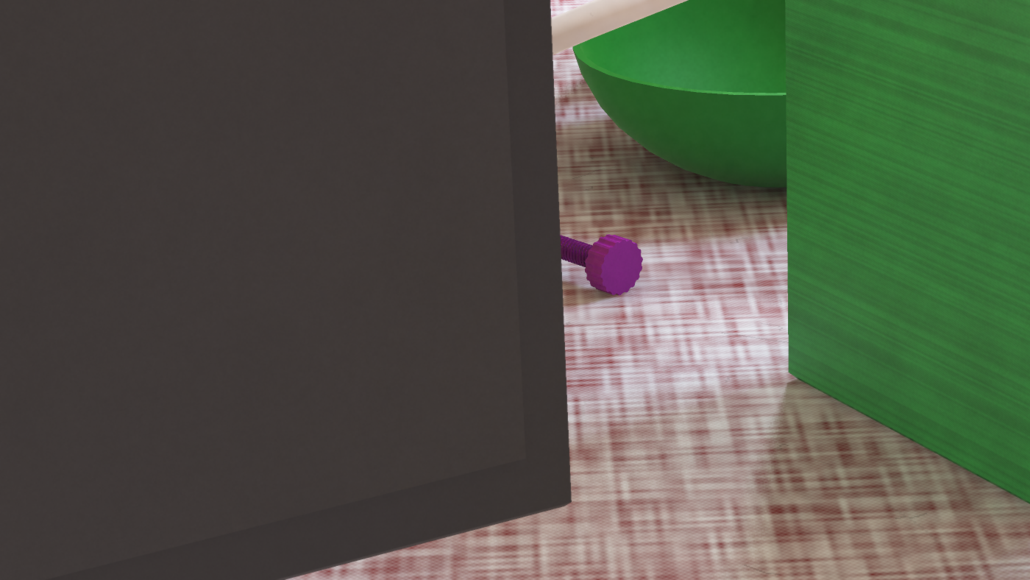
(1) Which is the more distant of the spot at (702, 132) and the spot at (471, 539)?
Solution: the spot at (702, 132)
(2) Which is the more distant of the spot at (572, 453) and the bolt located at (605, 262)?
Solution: the bolt located at (605, 262)
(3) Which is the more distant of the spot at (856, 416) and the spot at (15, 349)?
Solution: the spot at (856, 416)
